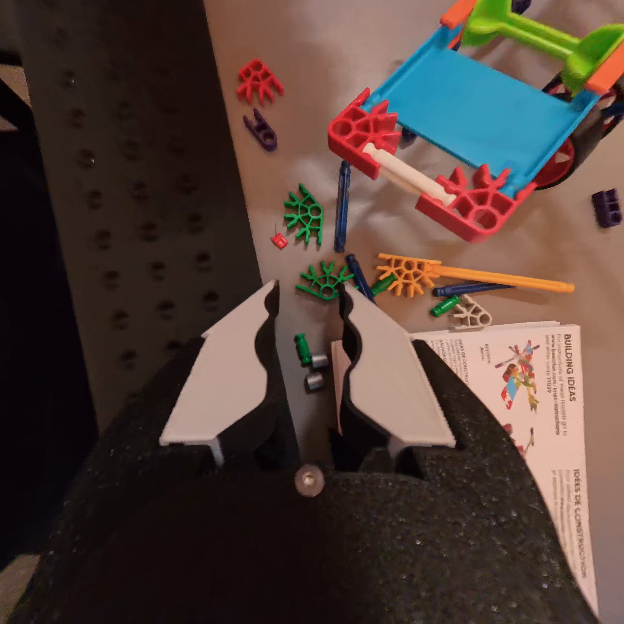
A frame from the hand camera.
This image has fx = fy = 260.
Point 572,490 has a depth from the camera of 15.5 cm.
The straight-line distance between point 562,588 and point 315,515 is 4.1 cm.
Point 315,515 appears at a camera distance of 4.7 cm.
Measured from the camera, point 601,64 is 8.4 cm away.
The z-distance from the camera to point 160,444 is 6.1 cm.
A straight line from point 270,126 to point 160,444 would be 17.6 cm long.
